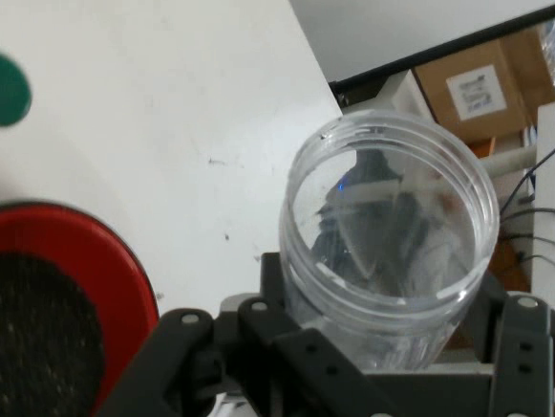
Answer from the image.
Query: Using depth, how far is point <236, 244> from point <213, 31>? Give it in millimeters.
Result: 209
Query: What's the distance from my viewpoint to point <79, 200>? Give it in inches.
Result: 16.1
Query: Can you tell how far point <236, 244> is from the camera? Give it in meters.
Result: 0.534
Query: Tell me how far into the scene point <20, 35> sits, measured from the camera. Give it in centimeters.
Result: 39.5
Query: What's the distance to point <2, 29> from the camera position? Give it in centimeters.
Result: 38.4
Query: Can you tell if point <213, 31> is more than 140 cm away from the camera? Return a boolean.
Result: False
